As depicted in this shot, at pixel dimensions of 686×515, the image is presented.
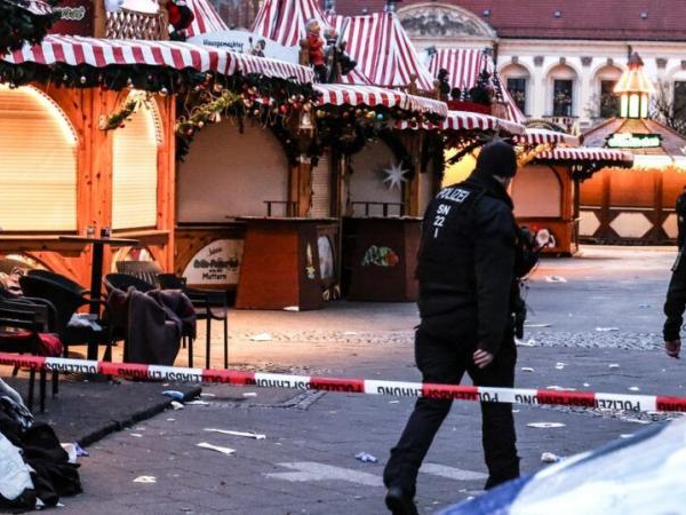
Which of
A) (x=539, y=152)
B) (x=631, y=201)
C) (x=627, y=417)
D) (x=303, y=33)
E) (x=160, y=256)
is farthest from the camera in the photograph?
(x=631, y=201)

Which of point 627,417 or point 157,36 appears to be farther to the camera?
point 157,36

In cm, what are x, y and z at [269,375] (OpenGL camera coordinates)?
(-34, -54, -818)

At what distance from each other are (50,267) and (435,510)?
29.0 feet

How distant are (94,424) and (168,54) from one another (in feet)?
20.1

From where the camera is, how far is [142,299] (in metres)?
13.3

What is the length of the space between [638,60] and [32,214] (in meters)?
48.1

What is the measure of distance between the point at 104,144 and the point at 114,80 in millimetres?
1278

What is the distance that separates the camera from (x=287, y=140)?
899 inches

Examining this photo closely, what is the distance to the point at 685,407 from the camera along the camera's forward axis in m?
7.38

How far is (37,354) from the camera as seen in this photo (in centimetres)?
1121

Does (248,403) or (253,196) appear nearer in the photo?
(248,403)

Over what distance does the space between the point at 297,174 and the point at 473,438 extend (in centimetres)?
1259

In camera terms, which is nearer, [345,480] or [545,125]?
[345,480]

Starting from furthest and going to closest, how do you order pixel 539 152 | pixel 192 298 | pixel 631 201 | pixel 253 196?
pixel 631 201 > pixel 539 152 > pixel 253 196 > pixel 192 298

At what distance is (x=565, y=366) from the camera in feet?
51.1

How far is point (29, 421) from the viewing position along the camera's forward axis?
8775mm

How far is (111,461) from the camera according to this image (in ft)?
31.4

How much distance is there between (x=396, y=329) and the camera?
19.5m

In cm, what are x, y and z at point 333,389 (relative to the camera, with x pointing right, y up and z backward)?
(-4, -59, -797)

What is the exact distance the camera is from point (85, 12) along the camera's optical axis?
1648cm

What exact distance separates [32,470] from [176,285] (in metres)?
6.88

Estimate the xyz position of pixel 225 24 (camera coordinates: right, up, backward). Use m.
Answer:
(-1.59, 3.15, -24.24)
